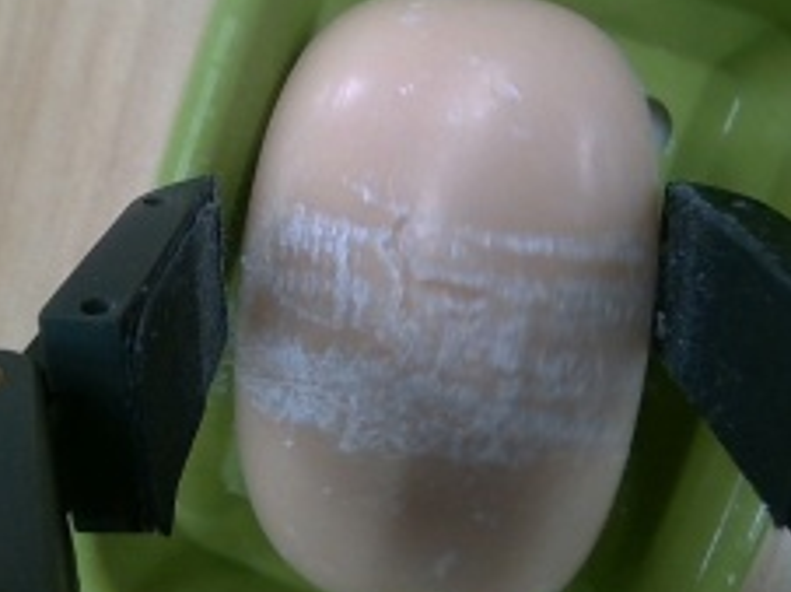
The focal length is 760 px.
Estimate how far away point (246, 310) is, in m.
0.093
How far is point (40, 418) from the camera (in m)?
0.063
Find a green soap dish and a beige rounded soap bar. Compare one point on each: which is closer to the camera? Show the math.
Green soap dish: at (768, 1), depth ≈ 10.3 cm
Beige rounded soap bar: at (449, 260), depth ≈ 8.2 cm
Comparison: 8.2 < 10.3
Answer: beige rounded soap bar
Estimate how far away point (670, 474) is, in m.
0.102
